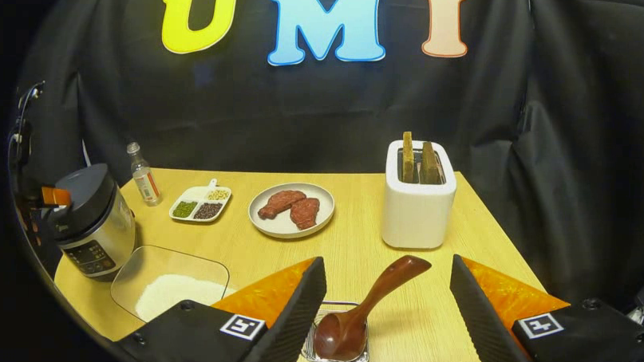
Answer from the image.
> Camera distance of the spot at (360,112)? In inches, please. Just the number.
29.2
> How much distance separates the camera from the spot at (519,305)? In inches, please. Just the number.
2.8
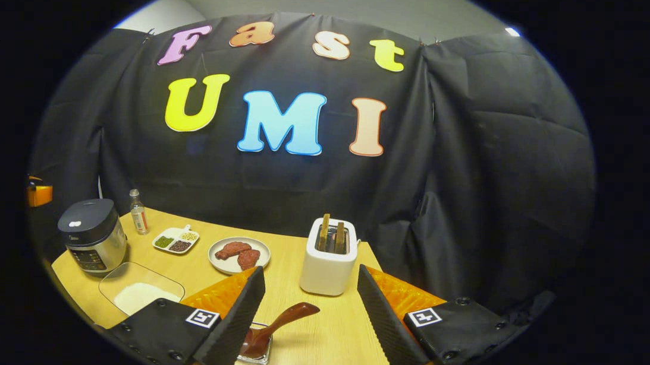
> Camera distance of the spot at (351,150)? In inches, please. Just the number.
31.5
> How much distance separates the camera from the spot at (148,203)? In inches, please. Just the number.
26.3
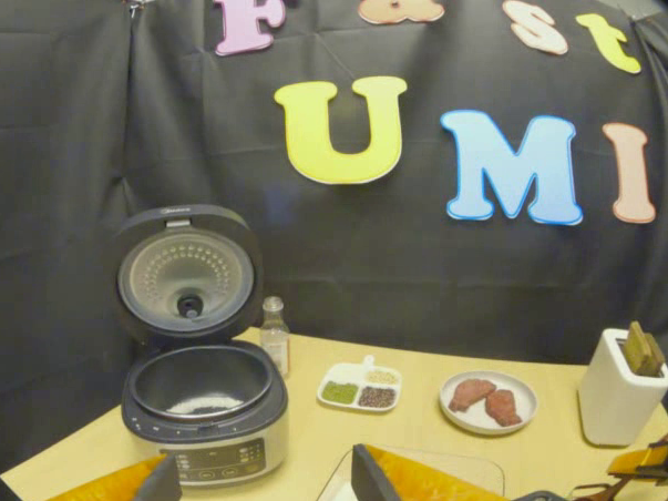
> Camera distance of the spot at (36,285)? In inches, please. Just the number.
28.4
> How much distance separates the camera from the spot at (314,152)? In inches, please. Just the number.
36.3
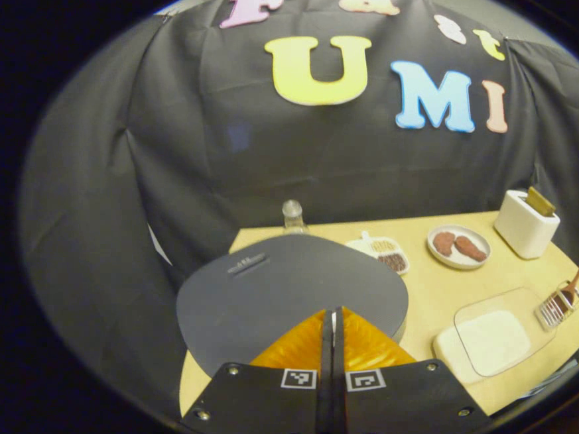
> Camera distance of the spot at (504,175)? In inches, please. Just the number.
23.1
> How much distance separates the camera from the spot at (177,150)? In inches, please. Just the number.
25.8
